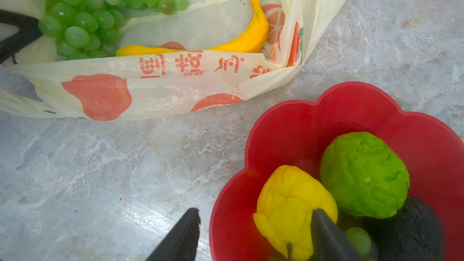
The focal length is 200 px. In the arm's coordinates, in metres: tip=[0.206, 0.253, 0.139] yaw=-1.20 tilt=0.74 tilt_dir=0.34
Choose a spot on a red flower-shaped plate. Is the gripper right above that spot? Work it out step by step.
Red flower-shaped plate: at (445, 144)
Going straight down, the gripper lands at: (257, 193)
Gap right in the image ≈ 0.183 m
Gap up in the image ≈ 0.045 m
Image right, in the arm's axes = (cos(yaw), sin(yaw)) = (cos(-1.20), sin(-1.20)) = (0.362, -0.932)
Image up, in the arm's axes = (-sin(yaw), cos(yaw)) = (0.932, 0.362)
Move = gap right × image right + gap up × image up = 0.183 × (0.362, -0.932) + 0.045 × (0.932, 0.362) = (0.108, -0.154) m
New position = tip + move = (0.206, 0.253) + (0.108, -0.154) = (0.314, 0.099) m
Length of the move = √(0.108² + (-0.154)²) = 0.188 m
Lined up (within 0.02 m)? 0.188 ≥ 0.02, so no
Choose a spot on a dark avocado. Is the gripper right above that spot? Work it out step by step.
Dark avocado: at (414, 235)
Going straight down, the gripper lands at: (257, 193)
Gap right in the image ≈ 0.135 m
Gap up in the image ≈ -0.029 m
Image right, in the arm's axes = (cos(yaw), sin(yaw)) = (cos(-1.20), sin(-1.20)) = (0.362, -0.932)
Image up, in the arm's axes = (-sin(yaw), cos(yaw)) = (0.932, 0.362)
Move = gap right × image right + gap up × image up = 0.135 × (0.362, -0.932) + (-0.029) × (0.932, 0.362) = (0.022, -0.136) m
New position = tip + move = (0.206, 0.253) + (0.022, -0.136) = (0.228, 0.117) m
Length of the move = √(0.022² + (-0.136)²) = 0.138 m
Lined up (within 0.02 m)? 0.138 ≥ 0.02, so no
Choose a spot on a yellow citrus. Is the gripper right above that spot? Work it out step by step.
Yellow citrus: at (290, 205)
Going straight down, the gripper lands at: (257, 193)
Gap right in the image ≈ 0.026 m
Gap up in the image ≈ -0.005 m
Image right, in the arm's axes = (cos(yaw), sin(yaw)) = (cos(-1.20), sin(-1.20)) = (0.362, -0.932)
Image up, in the arm's axes = (-sin(yaw), cos(yaw)) = (0.932, 0.362)
Move = gap right × image right + gap up × image up = 0.026 × (0.362, -0.932) + (-0.005) × (0.932, 0.362) = (0.005, -0.026) m
New position = tip + move = (0.206, 0.253) + (0.005, -0.026) = (0.211, 0.227) m
Length of the move = √(0.005² + (-0.026)²) = 0.026 m
Lined up (within 0.02 m)? 0.026 ≥ 0.02, so no
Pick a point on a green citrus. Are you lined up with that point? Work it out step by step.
Green citrus: at (364, 175)
Going straight down, the gripper lands at: (257, 193)
Gap right in the image ≈ 0.086 m
Gap up in the image ≈ 0.018 m
Image right, in the arm's axes = (cos(yaw), sin(yaw)) = (cos(-1.20), sin(-1.20)) = (0.362, -0.932)
Image up, in the arm's axes = (-sin(yaw), cos(yaw)) = (0.932, 0.362)
Move = gap right × image right + gap up × image up = 0.086 × (0.362, -0.932) + 0.018 × (0.932, 0.362) = (0.048, -0.074) m
New position = tip + move = (0.206, 0.253) + (0.048, -0.074) = (0.254, 0.179) m
Length of the move = √(0.048² + (-0.074)²) = 0.088 m
Lined up (within 0.02 m)? 0.088 ≥ 0.02, so no
